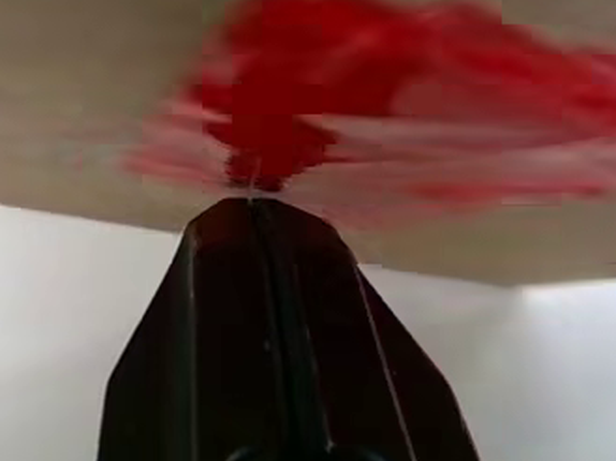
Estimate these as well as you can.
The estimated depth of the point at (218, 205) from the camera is 3 inches.
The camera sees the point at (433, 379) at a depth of 3 inches.
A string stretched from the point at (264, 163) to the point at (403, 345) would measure 1 inch.
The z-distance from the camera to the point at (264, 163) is 3 inches.
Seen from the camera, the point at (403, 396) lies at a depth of 3 inches.
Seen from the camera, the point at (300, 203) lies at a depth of 4 inches.
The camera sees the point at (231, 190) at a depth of 4 inches.
